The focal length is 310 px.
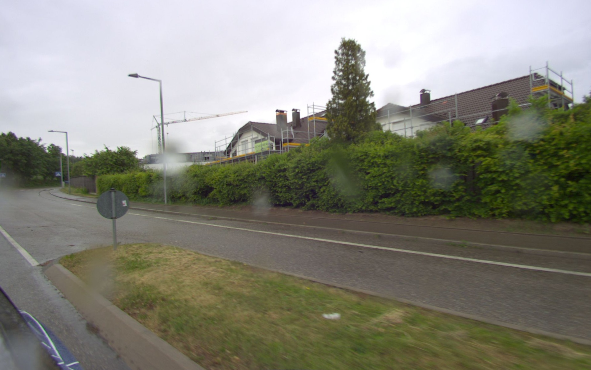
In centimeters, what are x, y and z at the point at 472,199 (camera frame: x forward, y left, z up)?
(913, -540, -44)

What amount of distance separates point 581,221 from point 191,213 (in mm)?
15155

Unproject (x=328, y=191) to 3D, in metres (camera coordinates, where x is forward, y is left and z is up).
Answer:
(12.19, -1.51, -0.30)

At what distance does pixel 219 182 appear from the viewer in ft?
55.1

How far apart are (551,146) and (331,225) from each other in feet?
22.8

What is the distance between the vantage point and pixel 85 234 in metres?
9.97

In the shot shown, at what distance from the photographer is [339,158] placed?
12022 millimetres

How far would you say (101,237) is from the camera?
9.42 metres

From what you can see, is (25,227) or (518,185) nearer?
(518,185)

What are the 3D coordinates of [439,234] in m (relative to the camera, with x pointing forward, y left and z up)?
(9.67, -4.67, -1.54)

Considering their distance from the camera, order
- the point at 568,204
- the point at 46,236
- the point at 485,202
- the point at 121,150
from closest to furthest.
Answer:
1. the point at 568,204
2. the point at 485,202
3. the point at 46,236
4. the point at 121,150

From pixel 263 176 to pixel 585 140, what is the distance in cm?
1098

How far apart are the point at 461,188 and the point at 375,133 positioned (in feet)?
14.2

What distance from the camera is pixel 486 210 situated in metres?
9.00

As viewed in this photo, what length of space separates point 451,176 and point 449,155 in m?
0.66

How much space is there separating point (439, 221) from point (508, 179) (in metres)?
2.13

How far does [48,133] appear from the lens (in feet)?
131

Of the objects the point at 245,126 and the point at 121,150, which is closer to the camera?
the point at 245,126

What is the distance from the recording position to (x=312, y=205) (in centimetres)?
1287

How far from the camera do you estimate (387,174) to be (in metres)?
10.5

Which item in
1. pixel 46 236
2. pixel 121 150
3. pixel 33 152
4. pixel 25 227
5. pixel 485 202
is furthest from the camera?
pixel 33 152

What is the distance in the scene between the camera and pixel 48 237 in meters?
9.48

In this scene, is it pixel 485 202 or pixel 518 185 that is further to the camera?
pixel 485 202
